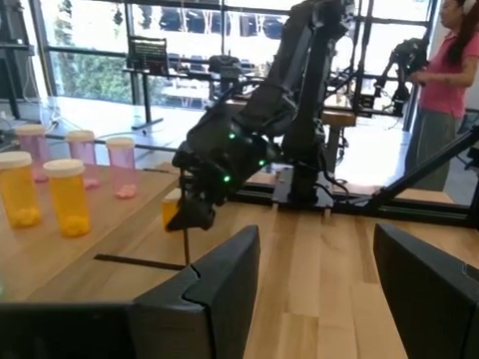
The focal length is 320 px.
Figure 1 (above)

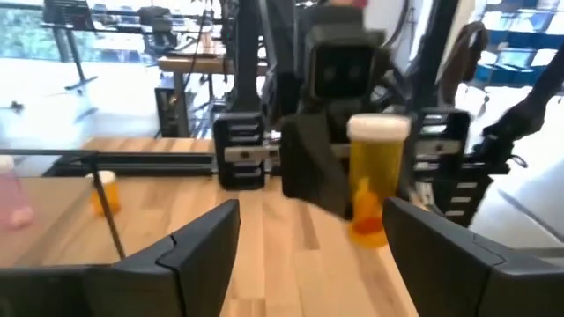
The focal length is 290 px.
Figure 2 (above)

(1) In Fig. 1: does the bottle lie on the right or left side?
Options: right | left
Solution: left
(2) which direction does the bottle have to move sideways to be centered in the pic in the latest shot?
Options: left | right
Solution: right
